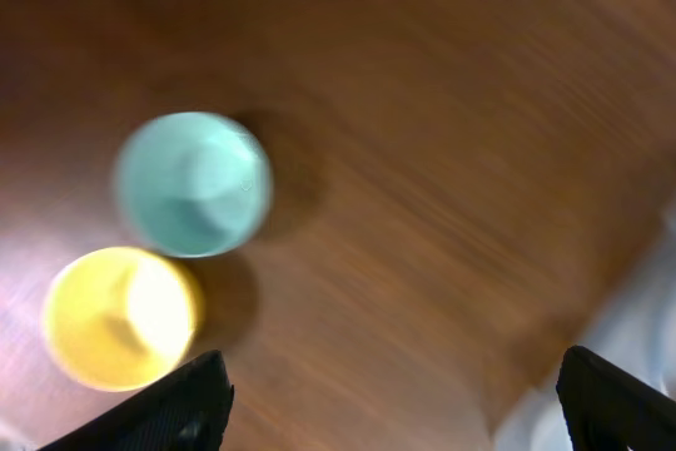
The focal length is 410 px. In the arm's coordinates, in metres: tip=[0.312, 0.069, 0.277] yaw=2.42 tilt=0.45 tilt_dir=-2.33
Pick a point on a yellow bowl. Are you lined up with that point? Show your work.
Yellow bowl: at (120, 318)
Going straight down, the gripper lands at: (392, 261)
Error right in the image ≈ -0.254 m
Error up in the image ≈ -0.055 m
Image right, in the arm's axes = (cos(yaw), sin(yaw)) = (cos(2.42), sin(2.42)) = (-0.751, 0.661)
Image up, in the arm's axes = (-sin(yaw), cos(yaw)) = (-0.661, -0.751)
Move = error right × image right + error up × image up = -0.254 × (-0.751, 0.661) + (-0.055) × (-0.661, -0.751) = (0.227, -0.127) m
New position = tip + move = (0.312, 0.069) + (0.227, -0.127) = (0.539, -0.058) m
Distance to move = √(0.227² + (-0.127)²) = 0.260 m
Lined up (within 0.02 m)? 0.260 ≥ 0.02, so no
